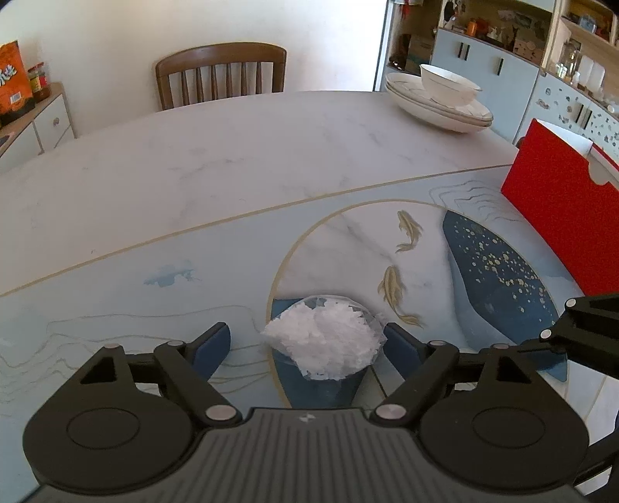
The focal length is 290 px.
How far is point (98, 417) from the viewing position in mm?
46

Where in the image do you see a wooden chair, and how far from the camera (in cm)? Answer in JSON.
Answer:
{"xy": [222, 53], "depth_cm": 77.9}

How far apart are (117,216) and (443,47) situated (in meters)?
2.67

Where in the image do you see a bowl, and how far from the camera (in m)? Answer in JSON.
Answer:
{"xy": [441, 100], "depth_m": 0.392}

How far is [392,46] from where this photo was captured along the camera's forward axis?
232.0cm

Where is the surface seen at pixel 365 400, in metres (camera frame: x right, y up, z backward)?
(0.032, -0.078, -0.144)

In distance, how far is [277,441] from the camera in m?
0.05

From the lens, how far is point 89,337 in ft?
0.49

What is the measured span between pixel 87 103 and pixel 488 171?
119.4 cm

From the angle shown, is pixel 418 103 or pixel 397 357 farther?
pixel 418 103

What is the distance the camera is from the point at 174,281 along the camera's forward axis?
186 mm

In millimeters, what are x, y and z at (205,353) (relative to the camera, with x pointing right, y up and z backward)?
(-45, -42, -117)

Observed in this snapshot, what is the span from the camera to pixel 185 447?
1.77 inches

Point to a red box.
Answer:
(560,216)

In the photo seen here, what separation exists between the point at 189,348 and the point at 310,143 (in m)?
0.28

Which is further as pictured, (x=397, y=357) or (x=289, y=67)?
(x=289, y=67)

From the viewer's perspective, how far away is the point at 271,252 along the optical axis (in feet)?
0.69

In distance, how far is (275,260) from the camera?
0.20 meters

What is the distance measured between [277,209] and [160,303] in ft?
0.40
